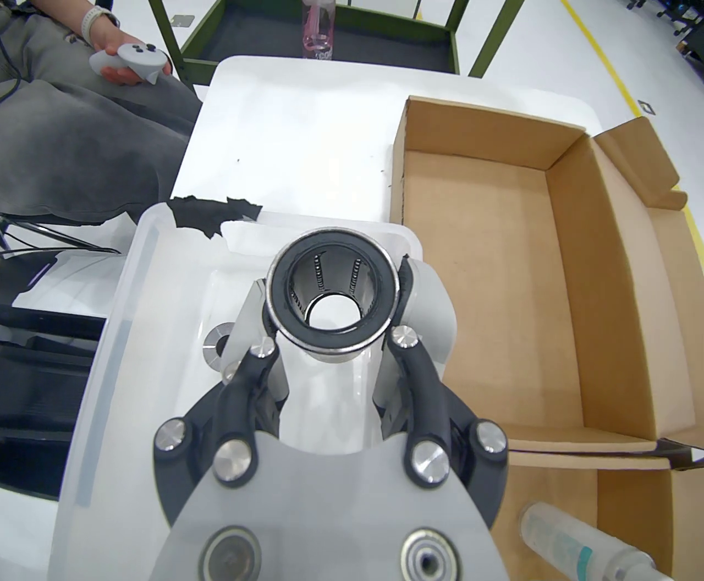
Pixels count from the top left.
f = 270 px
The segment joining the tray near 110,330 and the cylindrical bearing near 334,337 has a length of 15 centimetres.
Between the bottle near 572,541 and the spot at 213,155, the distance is 49 centimetres.
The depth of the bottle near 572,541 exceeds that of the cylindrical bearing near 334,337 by 6 centimetres.
